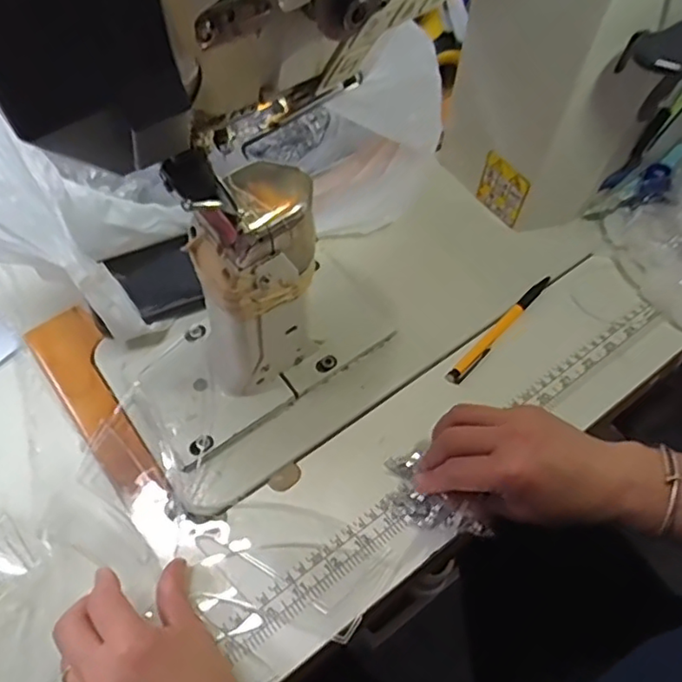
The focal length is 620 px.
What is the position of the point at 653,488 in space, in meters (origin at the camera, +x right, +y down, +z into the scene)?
(0.192, 0.090, 0.382)

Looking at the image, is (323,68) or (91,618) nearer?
(323,68)

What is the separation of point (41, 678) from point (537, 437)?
0.347m

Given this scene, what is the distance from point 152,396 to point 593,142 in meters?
0.417

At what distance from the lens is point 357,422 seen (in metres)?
0.479

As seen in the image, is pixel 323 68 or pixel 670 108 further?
pixel 670 108

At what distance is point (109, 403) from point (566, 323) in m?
0.374

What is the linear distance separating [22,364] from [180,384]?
0.148 meters

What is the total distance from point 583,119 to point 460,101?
0.351ft

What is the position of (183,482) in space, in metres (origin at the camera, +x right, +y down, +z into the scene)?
(-0.114, 0.103, 0.450)

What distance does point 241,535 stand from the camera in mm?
426

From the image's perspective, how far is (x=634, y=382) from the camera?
536mm

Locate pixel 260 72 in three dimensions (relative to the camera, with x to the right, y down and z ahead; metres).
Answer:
(-0.034, -0.115, 0.267)

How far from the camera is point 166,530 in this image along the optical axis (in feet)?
1.424

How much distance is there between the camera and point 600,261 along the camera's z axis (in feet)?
1.825

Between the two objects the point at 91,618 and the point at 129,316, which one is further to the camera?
the point at 129,316

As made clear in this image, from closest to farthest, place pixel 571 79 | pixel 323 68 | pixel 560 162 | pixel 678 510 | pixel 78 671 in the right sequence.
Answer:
pixel 323 68 < pixel 78 671 < pixel 678 510 < pixel 571 79 < pixel 560 162

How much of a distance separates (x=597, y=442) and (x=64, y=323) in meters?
0.419

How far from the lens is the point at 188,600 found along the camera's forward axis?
39.3cm

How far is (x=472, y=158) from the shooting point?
582 millimetres

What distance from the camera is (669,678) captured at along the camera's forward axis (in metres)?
0.333

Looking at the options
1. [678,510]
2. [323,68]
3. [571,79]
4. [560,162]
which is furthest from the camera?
[560,162]

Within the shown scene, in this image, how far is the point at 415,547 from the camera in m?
0.416
